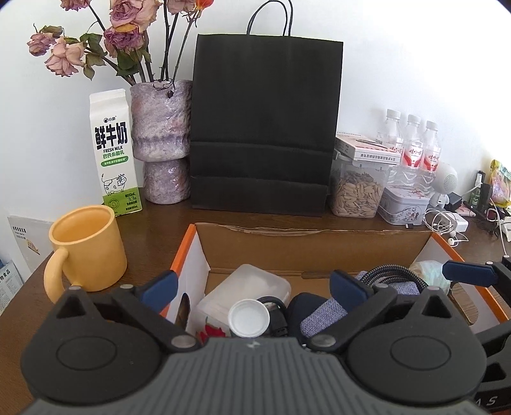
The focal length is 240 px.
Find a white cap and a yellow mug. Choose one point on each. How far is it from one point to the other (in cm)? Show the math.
White cap: pixel (248, 318), depth ~ 15.8 cm
Yellow mug: pixel (87, 247), depth ~ 21.4 cm
Gap in the image plane ~ 18.3 cm
Depth gap = 21.4 - 15.8 = 5.6 cm
Total distance = sqrt(gap in the image plane**2 + depth gap**2) = sqrt(18.3**2 + 5.6**2) = 19.1 cm
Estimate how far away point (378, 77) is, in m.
0.419
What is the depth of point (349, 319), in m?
0.069
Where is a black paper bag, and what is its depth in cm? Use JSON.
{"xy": [265, 127], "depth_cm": 38.8}
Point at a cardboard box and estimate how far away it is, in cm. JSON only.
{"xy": [306, 241], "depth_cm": 27.2}
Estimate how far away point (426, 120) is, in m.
0.448
